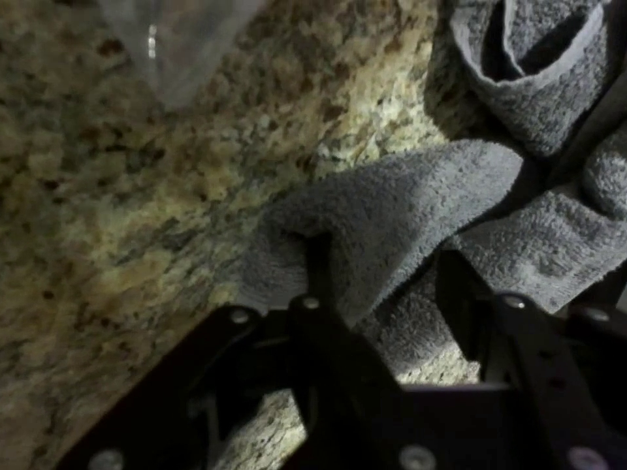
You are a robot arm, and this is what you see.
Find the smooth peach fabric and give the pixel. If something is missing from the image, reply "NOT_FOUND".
NOT_FOUND
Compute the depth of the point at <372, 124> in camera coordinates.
0.209 m
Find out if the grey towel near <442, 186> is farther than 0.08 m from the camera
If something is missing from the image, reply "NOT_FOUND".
yep
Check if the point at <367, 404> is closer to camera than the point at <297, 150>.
yep
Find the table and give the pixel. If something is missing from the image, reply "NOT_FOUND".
<44, 228>
